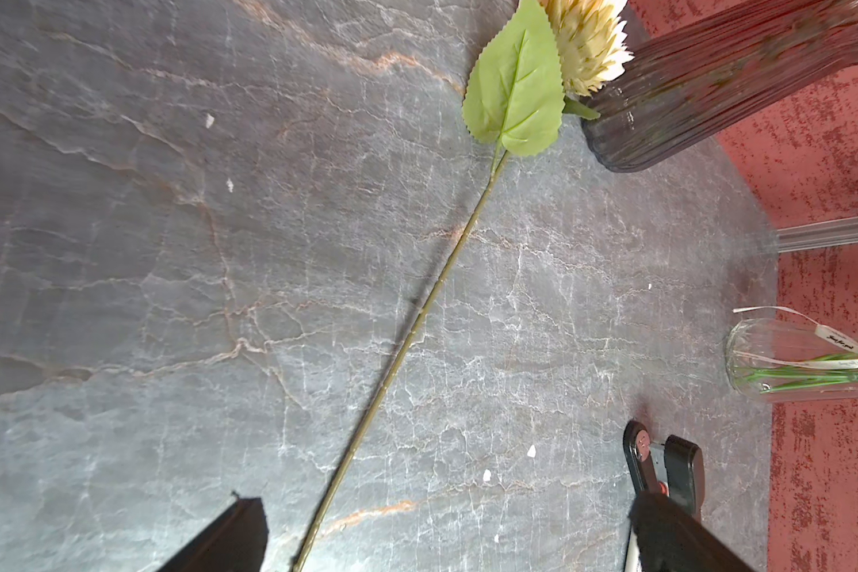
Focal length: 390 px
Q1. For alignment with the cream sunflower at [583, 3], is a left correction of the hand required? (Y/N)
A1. N

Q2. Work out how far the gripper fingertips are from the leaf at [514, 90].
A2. 10.3 in

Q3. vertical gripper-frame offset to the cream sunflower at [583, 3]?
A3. 5.4 in up

